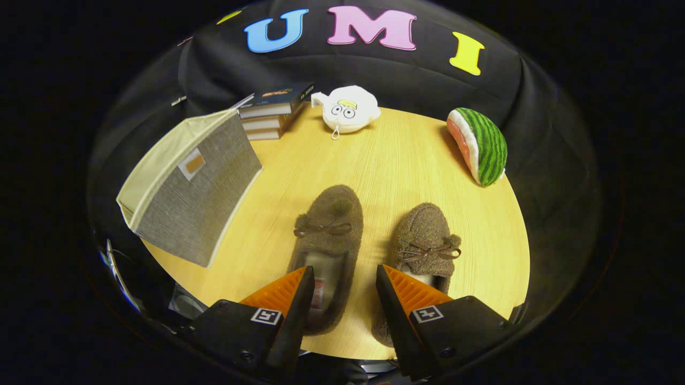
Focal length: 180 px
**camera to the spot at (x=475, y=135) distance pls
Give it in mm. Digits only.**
304

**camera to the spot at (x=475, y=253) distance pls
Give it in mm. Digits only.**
237

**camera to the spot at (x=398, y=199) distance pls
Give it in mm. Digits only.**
310

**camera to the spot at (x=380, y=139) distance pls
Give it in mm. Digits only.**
433

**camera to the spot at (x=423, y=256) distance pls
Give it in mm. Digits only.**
170

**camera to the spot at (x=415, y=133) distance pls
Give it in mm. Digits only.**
466

